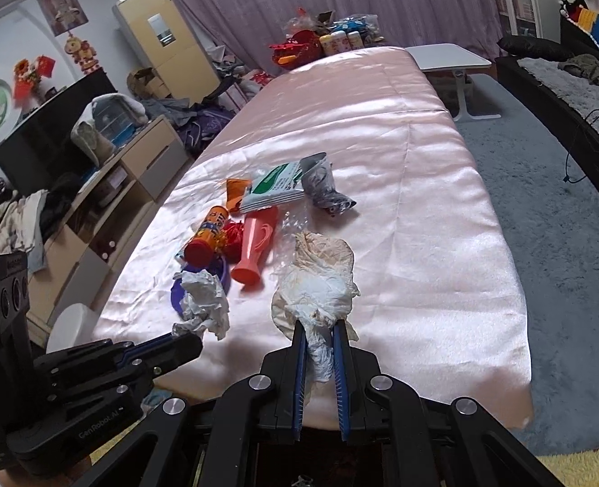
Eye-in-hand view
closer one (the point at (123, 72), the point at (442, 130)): The point at (442, 130)
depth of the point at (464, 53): 90.0 cm
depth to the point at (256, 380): 7.8 cm
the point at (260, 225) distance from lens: 27.3 cm
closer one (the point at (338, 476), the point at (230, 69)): The point at (338, 476)
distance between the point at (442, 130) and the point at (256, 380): 35.2 cm
